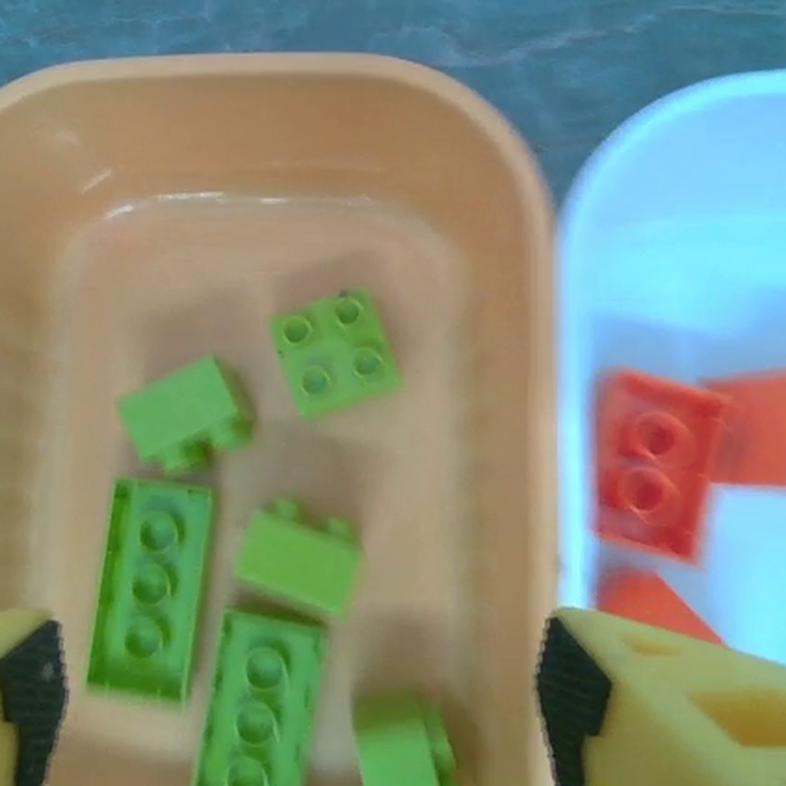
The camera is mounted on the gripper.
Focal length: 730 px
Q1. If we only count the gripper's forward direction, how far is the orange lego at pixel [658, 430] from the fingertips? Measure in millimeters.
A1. Around 106 mm to go.

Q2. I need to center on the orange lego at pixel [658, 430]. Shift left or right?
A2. My answer: right.

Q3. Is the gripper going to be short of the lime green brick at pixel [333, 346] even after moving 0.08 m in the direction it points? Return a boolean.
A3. true

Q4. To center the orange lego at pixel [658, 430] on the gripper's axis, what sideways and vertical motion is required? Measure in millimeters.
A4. Move 101 mm to the right and 31 mm down.

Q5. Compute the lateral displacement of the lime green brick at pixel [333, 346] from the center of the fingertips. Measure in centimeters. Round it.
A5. 1 cm to the right, roughly.

